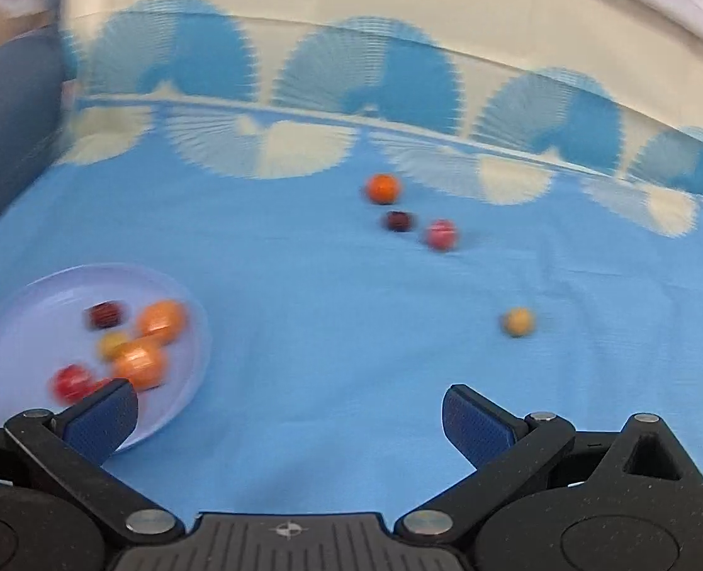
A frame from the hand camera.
Operator: Tell me the distance between the camera and pixel x=36, y=218. [cm]
Robot: About 47 centimeters.
Operator: What is the Euclidean distance between pixel x=270, y=440 and pixel x=641, y=110, in cm?
Robot: 76 centimeters
Operator: distance camera pixel x=481, y=376
[cm]
Robot: Looks like 39 centimeters.
Operator: How far away from the viewer does pixel x=163, y=63 sit, in cm?
Robot: About 61 centimeters.
Operator: Quick one: depth of pixel x=641, y=110, in cm?
Robot: Estimated at 65 centimeters.
